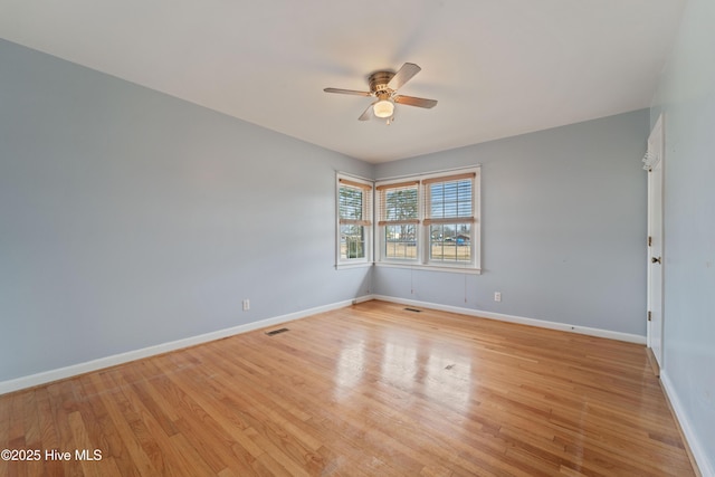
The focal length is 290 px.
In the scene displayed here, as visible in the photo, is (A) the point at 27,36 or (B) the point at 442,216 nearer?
(A) the point at 27,36

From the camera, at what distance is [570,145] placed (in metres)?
3.56

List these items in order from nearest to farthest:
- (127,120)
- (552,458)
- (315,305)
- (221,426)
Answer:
(552,458) → (221,426) → (127,120) → (315,305)

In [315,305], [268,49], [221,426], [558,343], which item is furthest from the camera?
[315,305]

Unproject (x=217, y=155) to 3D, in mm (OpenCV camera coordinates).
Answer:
(-1610, -950, 3318)

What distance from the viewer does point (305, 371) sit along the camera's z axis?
8.31 feet

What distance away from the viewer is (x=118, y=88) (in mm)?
2639

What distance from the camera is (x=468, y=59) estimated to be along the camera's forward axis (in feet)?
7.54

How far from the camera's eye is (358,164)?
5195mm

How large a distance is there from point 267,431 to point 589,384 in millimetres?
2436

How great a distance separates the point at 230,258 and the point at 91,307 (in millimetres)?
1281

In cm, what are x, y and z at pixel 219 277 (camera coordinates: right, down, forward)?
(-159, 45, 333)

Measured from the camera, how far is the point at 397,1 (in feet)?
5.71

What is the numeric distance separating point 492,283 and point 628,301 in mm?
1434

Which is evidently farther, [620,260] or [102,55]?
[620,260]

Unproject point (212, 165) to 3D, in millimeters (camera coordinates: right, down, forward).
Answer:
(-1643, -825, 3281)

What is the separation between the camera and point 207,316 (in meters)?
3.24

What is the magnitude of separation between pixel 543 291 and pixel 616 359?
3.61ft

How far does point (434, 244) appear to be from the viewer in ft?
15.8

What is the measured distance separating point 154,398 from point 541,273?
4.28 metres

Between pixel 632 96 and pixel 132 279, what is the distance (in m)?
5.16

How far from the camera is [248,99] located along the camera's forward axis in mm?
3012
